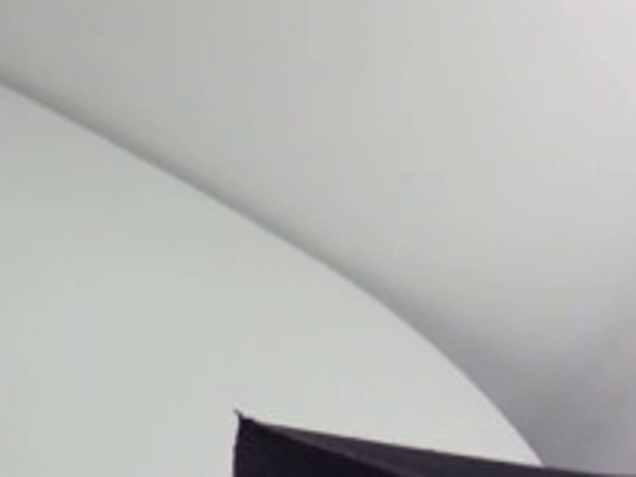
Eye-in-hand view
**Please give distance of point (328, 454) from point (570, 230). Use cm.**
76.6

**Estimate the camera's range to point (521, 402). Use cm.**
89.3

**For this image, determine the depth of point (496, 93). Use cm.**
73.9

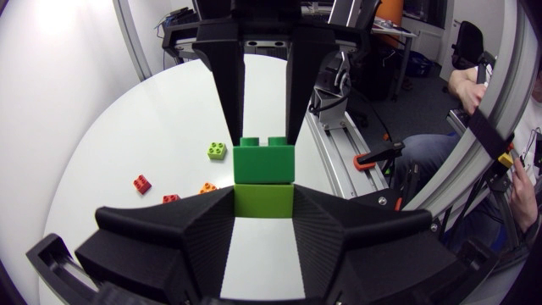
**Please give distance of point (366, 138) from the lime brick at (263, 201). Use cm.**
142.7

**Estimate the camera's range to the lime brick at (263, 201). Use cm.**
9.6

**For this image, determine the depth of point (249, 60). Use cm.**
74.6

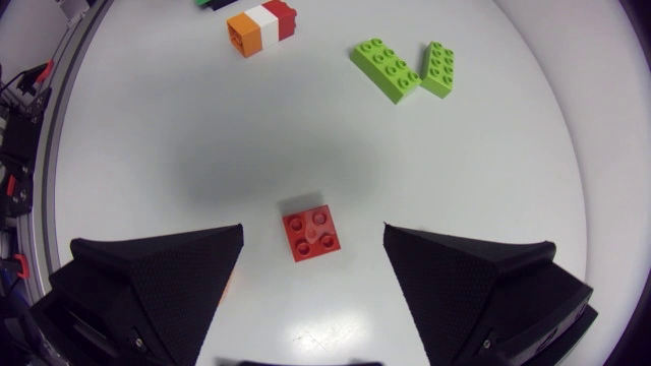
**Please give distance of point (260, 40) from the single red brick at (311, 234). Use cm.**
17.2

**Estimate the camera's range to the single red brick at (311, 234). Use cm.**
14.6

**For this image, determine the depth of point (256, 270). Use cm.**
15.3

